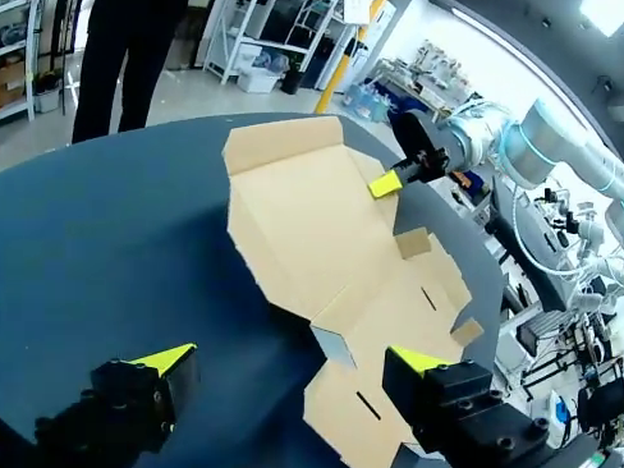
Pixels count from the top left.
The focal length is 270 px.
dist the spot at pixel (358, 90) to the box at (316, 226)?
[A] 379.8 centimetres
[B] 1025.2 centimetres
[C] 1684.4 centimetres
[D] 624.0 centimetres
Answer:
[A] 379.8 centimetres
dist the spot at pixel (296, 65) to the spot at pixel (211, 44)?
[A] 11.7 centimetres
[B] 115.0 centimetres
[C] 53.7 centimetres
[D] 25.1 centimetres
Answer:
[B] 115.0 centimetres
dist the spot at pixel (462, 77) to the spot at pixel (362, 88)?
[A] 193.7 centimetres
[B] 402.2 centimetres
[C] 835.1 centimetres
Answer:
[A] 193.7 centimetres
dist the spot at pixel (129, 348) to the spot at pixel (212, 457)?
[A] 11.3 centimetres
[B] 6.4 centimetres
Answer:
[A] 11.3 centimetres
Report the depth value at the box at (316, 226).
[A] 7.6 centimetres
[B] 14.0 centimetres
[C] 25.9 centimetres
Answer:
[C] 25.9 centimetres
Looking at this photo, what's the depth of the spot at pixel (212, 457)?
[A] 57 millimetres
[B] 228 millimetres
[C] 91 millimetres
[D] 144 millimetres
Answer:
[D] 144 millimetres
